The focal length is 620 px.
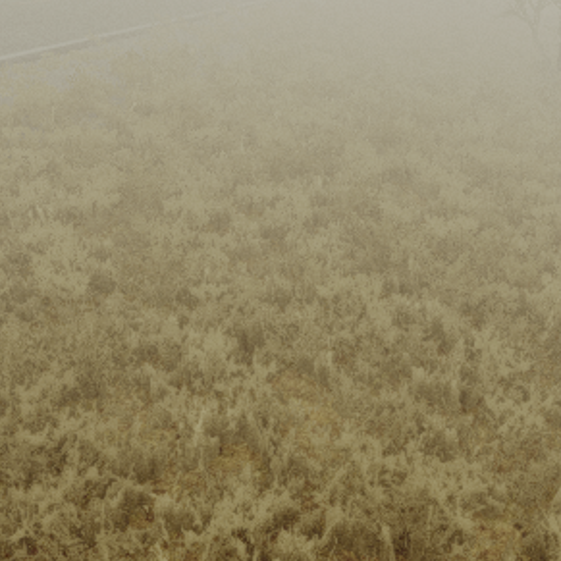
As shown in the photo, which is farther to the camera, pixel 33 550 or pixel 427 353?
pixel 427 353

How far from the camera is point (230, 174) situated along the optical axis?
9.08m

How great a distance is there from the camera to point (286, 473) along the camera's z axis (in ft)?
15.8

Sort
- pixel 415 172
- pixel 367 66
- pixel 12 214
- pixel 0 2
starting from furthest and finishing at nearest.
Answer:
pixel 0 2 → pixel 367 66 → pixel 415 172 → pixel 12 214

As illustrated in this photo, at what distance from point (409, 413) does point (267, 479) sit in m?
1.15

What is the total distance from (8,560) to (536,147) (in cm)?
1048

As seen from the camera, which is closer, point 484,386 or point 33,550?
point 33,550

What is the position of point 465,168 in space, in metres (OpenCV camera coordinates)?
(2.95, -1.79, 9.34)

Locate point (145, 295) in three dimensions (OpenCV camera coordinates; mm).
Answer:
(-1314, 103, 6641)

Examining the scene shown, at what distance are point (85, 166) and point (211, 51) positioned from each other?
7.76 meters

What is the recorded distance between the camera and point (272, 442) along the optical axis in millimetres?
5085

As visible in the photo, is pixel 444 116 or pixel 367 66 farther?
pixel 367 66

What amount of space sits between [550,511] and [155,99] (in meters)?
9.27

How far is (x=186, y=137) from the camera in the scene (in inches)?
389

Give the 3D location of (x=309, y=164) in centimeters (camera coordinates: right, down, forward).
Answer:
(45, -172, 894)

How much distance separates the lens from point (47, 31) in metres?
15.6

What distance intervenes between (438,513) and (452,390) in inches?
56.6

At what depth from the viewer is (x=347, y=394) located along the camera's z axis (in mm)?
5255

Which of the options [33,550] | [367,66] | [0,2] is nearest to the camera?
[33,550]

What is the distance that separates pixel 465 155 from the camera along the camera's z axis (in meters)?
10.1

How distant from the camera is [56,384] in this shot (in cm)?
492

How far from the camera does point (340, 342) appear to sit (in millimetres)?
6296

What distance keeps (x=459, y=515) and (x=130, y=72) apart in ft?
34.8
